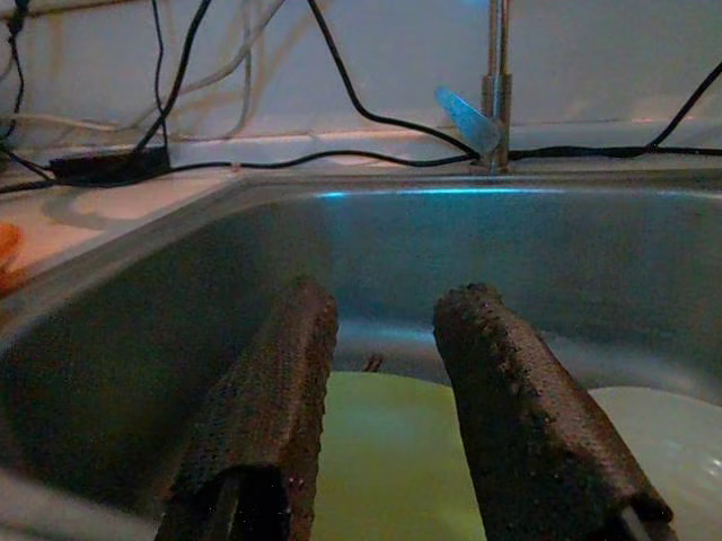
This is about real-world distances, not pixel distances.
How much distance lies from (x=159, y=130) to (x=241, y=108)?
0.112 metres

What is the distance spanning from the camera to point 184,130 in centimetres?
55.5

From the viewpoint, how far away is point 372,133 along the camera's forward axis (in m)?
0.493

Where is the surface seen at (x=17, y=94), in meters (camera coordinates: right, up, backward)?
(-0.459, 0.228, -0.598)

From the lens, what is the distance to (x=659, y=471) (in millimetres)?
291

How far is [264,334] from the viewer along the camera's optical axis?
0.078 m

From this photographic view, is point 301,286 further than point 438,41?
No

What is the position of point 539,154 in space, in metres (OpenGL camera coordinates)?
(0.179, 0.110, -0.451)

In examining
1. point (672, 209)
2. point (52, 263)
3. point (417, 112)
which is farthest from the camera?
point (417, 112)

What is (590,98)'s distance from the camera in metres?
0.434

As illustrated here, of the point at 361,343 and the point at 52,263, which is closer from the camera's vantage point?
the point at 52,263

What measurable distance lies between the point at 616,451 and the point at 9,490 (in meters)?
0.160

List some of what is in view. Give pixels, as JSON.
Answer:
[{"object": "green plate", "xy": [385, 450]}]

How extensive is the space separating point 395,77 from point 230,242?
9.25 inches

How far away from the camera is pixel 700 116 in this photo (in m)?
0.413

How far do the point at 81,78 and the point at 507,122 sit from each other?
20.18 inches

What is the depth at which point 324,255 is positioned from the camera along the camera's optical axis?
0.448m

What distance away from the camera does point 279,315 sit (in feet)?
0.275
